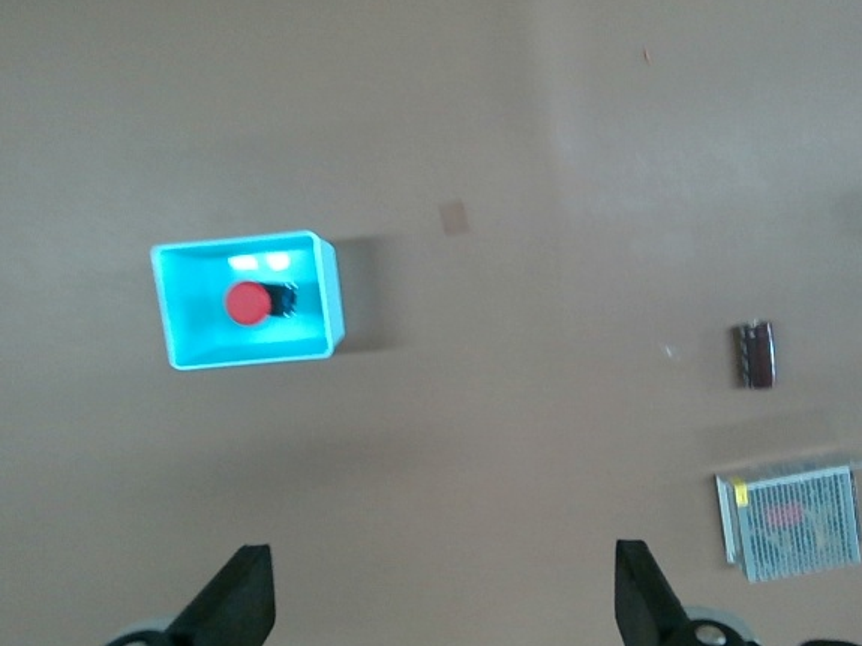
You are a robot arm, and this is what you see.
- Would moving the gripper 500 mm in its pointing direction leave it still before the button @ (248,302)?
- No
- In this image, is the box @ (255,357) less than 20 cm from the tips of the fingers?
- No
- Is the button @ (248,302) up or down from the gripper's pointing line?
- Shift up.
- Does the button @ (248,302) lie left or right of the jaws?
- The button @ (248,302) lies to the gripper's left.
